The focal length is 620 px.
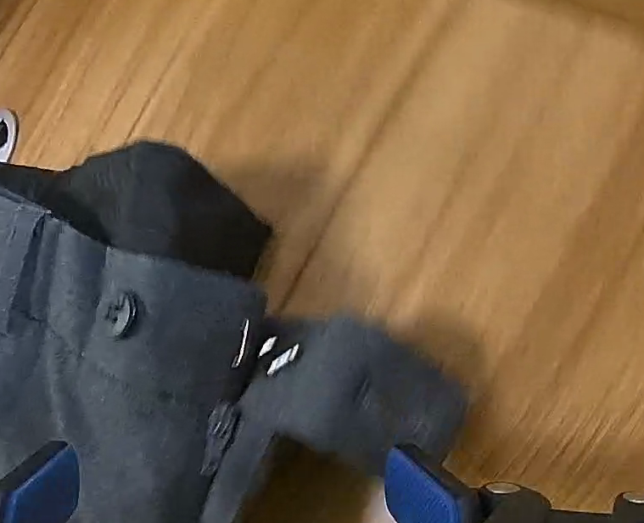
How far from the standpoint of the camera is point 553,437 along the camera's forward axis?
0.19m

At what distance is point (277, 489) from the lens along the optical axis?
21.9cm

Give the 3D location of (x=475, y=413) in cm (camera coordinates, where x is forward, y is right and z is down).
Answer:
(20.5, 5.1, 4.9)

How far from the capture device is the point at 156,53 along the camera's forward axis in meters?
0.33

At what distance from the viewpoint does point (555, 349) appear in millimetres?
202

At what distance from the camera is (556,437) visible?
0.19 m

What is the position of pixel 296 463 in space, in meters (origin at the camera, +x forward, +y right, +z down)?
(0.219, -0.008, 0.071)

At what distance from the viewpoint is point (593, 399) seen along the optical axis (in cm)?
19.1

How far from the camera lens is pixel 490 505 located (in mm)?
97

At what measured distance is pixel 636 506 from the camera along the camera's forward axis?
0.09 m

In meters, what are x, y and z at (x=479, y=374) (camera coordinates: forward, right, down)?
(0.210, 0.053, 0.037)

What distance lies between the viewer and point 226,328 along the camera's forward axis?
0.18m
